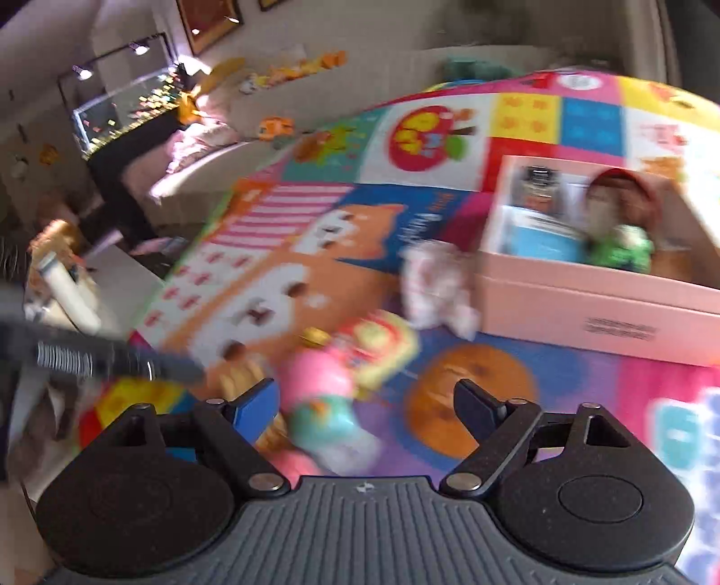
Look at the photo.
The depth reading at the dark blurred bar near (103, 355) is 14 centimetres.
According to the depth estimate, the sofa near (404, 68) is 103 centimetres from the camera.
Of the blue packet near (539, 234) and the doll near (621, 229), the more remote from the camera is the blue packet.
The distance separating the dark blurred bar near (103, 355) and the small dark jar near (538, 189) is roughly 39 centimetres.
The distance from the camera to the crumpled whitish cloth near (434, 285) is 24 centimetres.
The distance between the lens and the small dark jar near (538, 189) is 30 centimetres.
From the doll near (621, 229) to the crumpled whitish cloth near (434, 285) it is 14 centimetres.
